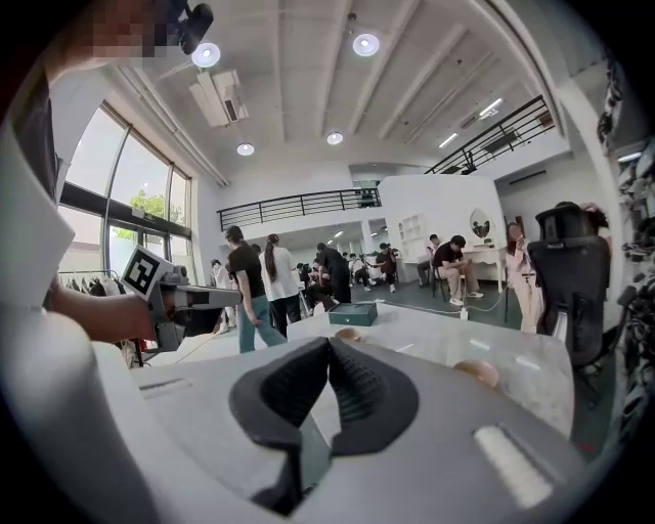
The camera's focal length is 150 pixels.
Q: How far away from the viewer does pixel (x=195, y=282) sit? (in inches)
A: Around 142.4 in.
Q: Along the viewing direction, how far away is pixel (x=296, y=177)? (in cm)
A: Approximately 542.1 cm.
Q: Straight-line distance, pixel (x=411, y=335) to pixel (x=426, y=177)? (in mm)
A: It's about 4403 mm.
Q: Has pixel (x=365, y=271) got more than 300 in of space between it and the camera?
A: no
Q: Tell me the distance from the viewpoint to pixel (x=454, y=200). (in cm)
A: Looks like 279.2 cm.
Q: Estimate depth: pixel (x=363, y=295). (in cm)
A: The depth is 406.3 cm.
